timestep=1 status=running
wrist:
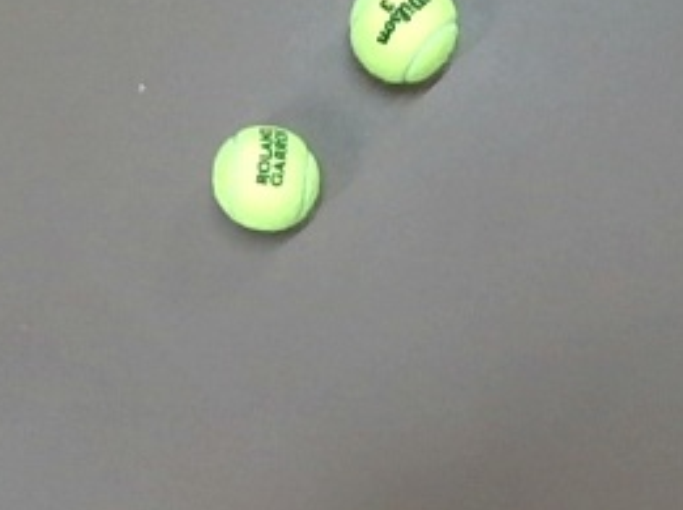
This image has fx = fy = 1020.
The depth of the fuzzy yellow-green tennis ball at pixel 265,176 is 63 cm.
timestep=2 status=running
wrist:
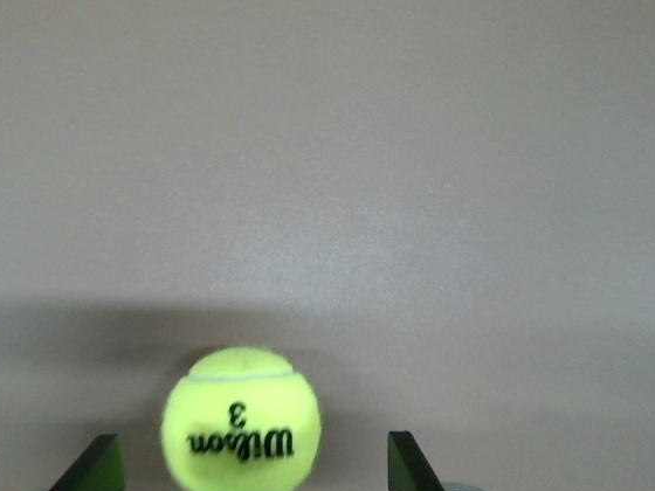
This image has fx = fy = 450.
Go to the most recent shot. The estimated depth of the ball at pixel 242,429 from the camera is 17 cm.
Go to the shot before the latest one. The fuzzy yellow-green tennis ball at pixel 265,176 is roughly 7 cm across.
